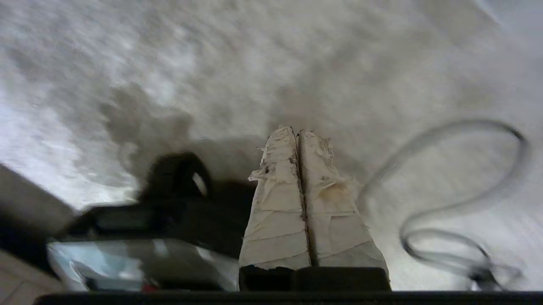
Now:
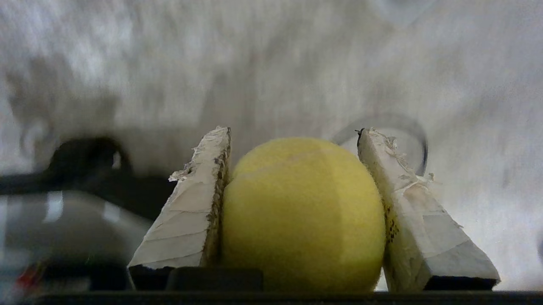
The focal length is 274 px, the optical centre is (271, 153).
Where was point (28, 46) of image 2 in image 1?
[109, 78]
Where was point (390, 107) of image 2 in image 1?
[486, 108]
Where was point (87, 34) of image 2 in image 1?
[154, 63]
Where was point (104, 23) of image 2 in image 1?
[167, 51]
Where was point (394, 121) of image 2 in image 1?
[491, 122]
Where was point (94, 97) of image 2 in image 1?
[169, 117]
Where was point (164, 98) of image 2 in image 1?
[230, 114]
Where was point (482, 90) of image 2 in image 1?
out of view
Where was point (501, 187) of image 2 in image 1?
out of view
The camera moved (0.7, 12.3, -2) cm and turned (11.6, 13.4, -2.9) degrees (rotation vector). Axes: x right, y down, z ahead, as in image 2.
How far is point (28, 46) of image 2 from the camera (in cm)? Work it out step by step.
In image 1: (109, 78)
Lens distortion: small
Corrected for the turn = (109, 78) rotated by (-11.6, -13.4, 2.9) degrees = (20, 116)
Parallax in y = 116 - 46 = 70 px
Pixels from centre = 116 - 153 = -37 px
Depth = (focal length · move down - pixels from centre · move ahead) / parallax = (274 · 12.3 - (-37) · (-2)) / 70 = (3370.2 - 74) / 70 = 3296.2 / 70 = 47.1 cm
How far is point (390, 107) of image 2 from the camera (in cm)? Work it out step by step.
In image 1: (486, 108)
Lens distortion: small
Corrected for the turn = (486, 108) rotated by (-11.6, -13.4, 2.9) degrees = (396, 174)
Parallax in y = 174 - 107 = 67 px
Pixels from centre = 174 - 153 = 21 px
Depth = (focal length · move down - pixels from centre · move ahead) / parallax = (274 · 12.3 - 21 · (-2)) / 67 = (3370.2 - (-42)) / 67 = 3412.2 / 67 = 50.9 cm
